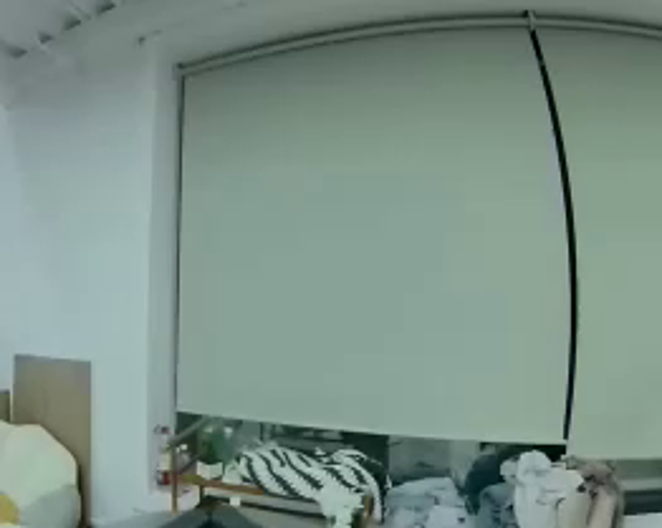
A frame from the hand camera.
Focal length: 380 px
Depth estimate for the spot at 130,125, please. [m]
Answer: I'd estimate 1.70 metres.
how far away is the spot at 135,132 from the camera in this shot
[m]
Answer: 1.69 metres from the camera.
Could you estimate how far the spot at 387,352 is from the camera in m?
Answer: Close to 1.57 metres.
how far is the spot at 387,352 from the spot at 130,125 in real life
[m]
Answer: 1.61 metres
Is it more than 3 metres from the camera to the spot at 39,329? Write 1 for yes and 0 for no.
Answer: 0
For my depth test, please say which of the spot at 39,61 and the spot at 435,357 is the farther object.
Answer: The spot at 39,61 is more distant.
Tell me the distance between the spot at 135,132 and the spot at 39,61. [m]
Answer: Estimated: 0.96 metres.
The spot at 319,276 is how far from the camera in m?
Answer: About 1.66 metres from the camera.
